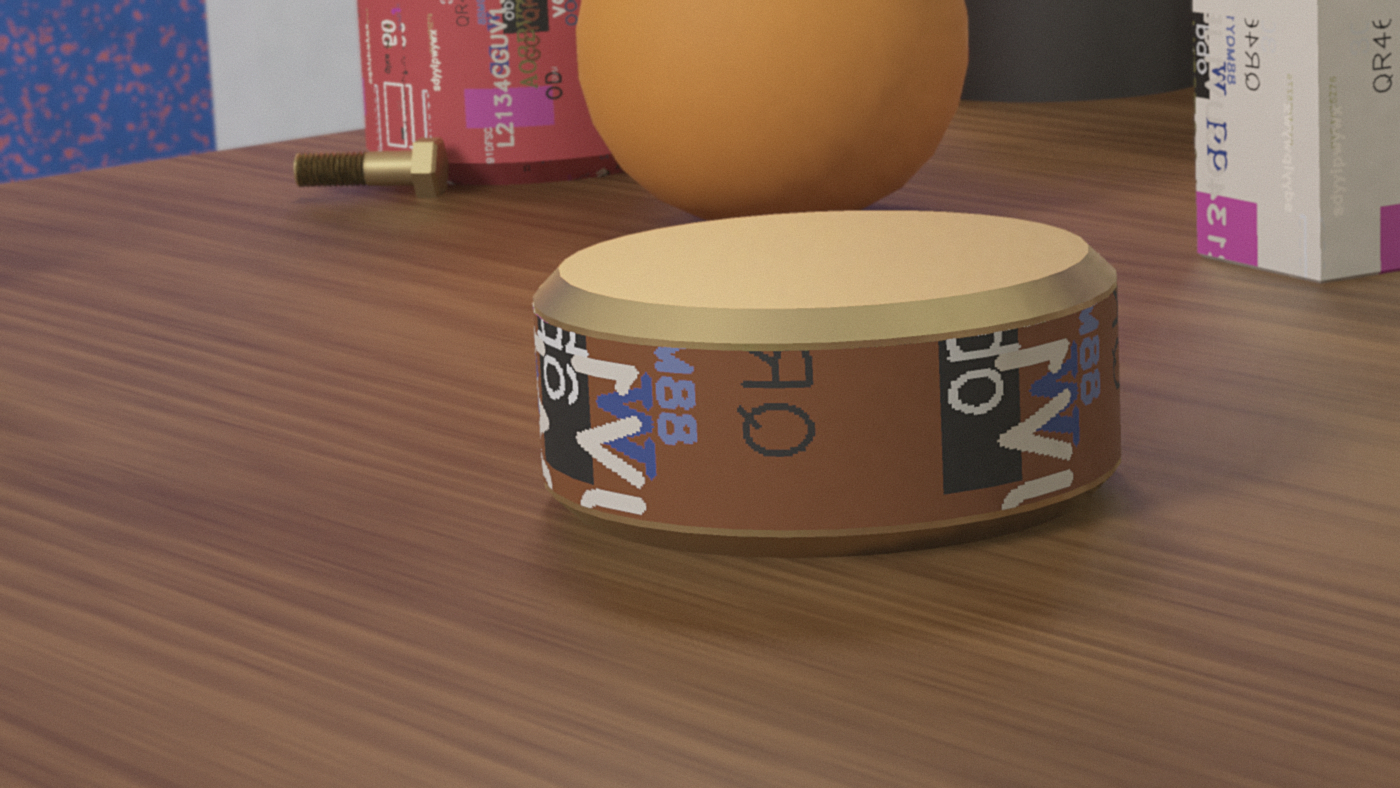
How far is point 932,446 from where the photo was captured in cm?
51.0

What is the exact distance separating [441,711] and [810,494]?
0.251ft

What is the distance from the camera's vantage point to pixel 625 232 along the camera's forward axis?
0.778m

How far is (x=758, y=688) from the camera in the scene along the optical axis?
18.00 inches

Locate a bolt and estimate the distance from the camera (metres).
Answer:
(379,168), 0.834 metres

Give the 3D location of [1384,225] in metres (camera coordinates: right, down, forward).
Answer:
(0.126, -0.031, 0.692)

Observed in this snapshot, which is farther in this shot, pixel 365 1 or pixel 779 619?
pixel 365 1

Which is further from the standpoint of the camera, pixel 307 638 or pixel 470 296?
pixel 470 296

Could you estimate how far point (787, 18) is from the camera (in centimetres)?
73.3

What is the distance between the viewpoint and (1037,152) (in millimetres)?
856

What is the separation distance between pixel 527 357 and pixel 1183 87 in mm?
332

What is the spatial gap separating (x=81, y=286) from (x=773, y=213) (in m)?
0.139

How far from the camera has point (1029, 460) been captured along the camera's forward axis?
1.700 ft

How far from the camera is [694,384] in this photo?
511mm

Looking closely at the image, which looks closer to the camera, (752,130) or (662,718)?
(662,718)

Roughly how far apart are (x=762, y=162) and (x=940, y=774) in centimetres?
33.4

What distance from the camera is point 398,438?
600 mm

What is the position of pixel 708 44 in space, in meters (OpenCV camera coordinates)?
(0.002, -0.068, 0.735)
